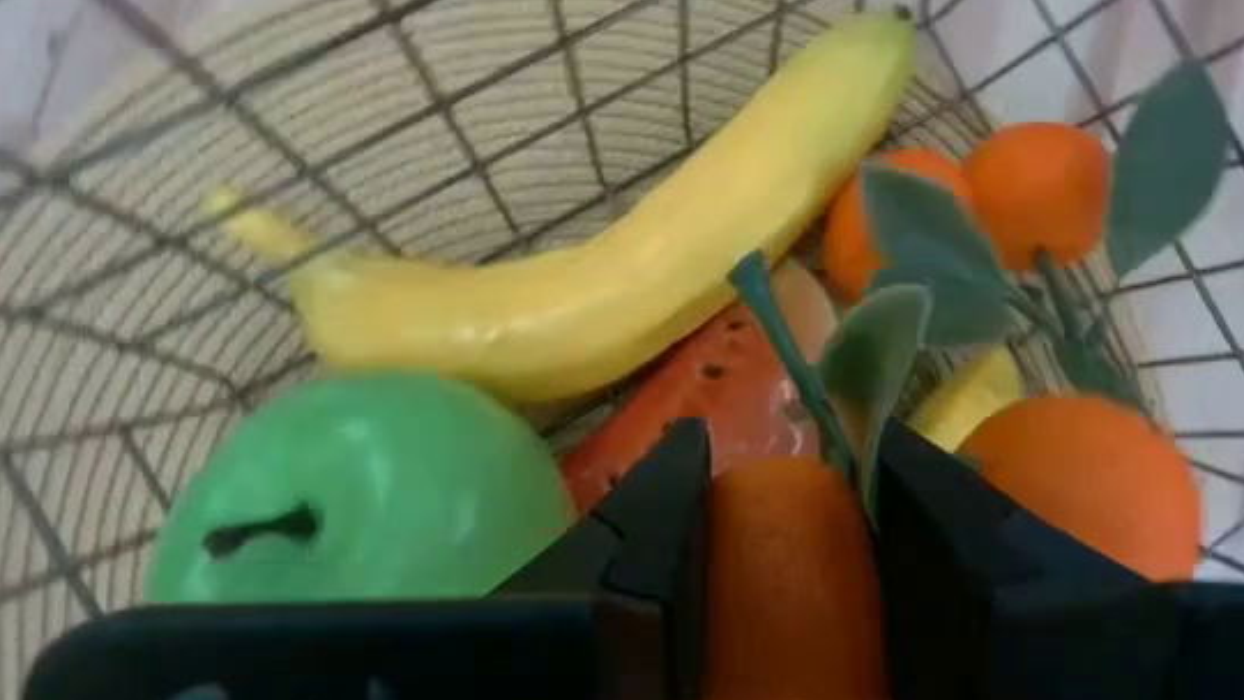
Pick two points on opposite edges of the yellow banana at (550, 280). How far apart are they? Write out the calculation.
Physical size: about 14.6 cm
Opposite edges: (358, 367), (881, 132)
Apparent size = sqrt((881 - 358)^2 + (367 - 132)^2) = 573 px
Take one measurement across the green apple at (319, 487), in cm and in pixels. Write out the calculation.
Physical size: about 7.2 cm
Opposite edges: (185, 487), (565, 487)
Apparent size = 565 - 185 = 380 px
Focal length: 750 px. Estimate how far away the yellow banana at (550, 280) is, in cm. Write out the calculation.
Distance from the camera = focal length * physical size / apparent size = 750 * 14.6 / 573 = 19.1 cm
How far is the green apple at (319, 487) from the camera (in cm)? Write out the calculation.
Distance from the camera = focal length * physical size / apparent size = 750 * 7.2 / 380 = 14.2 cm
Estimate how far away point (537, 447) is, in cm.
16.2
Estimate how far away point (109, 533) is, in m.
0.20
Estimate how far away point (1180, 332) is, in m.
0.25
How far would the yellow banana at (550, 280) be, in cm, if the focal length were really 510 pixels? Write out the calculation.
Distance from the camera = focal length * physical size / apparent size = 510 * 14.6 / 573 = 13.0 cm
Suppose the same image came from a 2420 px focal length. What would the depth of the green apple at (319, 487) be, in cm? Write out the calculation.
Distance from the camera = focal length * physical size / apparent size = 2420 * 7.2 / 380 = 45.9 cm
